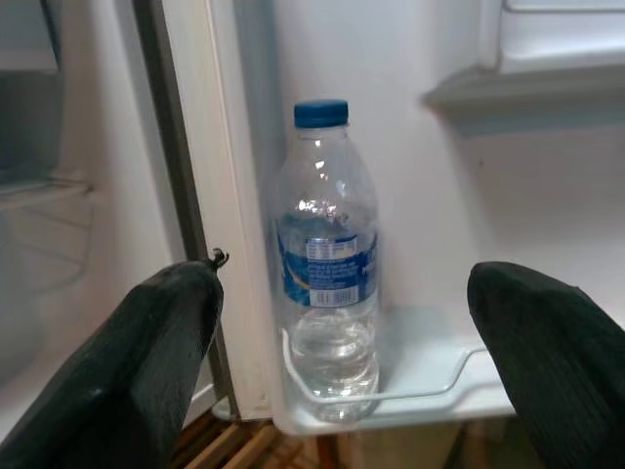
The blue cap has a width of 1.4 centimeters.
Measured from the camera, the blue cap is 19.7 centimeters away.
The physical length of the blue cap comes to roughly 2.7 centimeters.
